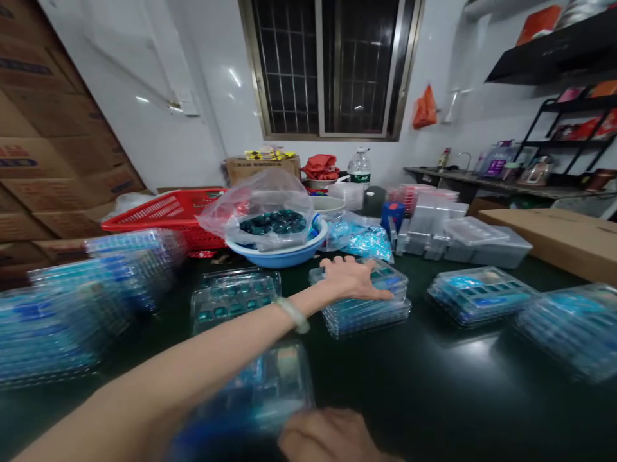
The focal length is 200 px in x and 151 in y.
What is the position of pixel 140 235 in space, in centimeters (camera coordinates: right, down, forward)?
(-38.7, 1.2, 53.4)

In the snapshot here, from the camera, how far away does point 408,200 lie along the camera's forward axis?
2.634 feet

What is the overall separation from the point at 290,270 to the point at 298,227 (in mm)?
215

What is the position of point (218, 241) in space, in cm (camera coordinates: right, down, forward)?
(-29.6, 4.7, 72.9)

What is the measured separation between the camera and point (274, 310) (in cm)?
23.3

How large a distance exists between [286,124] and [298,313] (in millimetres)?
2431

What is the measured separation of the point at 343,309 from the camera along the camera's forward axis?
12.58 inches

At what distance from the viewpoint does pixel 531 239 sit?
1.773 feet

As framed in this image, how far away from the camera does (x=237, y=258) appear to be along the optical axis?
2.148 feet

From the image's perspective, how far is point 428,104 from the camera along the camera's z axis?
174.5cm

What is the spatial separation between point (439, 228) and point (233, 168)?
1.185 m

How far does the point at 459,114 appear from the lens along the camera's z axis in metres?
1.685

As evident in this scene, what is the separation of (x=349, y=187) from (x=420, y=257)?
0.555m

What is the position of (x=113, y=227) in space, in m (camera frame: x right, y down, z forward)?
(-0.504, -0.013, 0.606)

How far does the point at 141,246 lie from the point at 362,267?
50.6 cm

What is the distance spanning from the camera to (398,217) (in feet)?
2.216

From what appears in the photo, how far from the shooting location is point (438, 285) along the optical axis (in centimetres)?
39.2
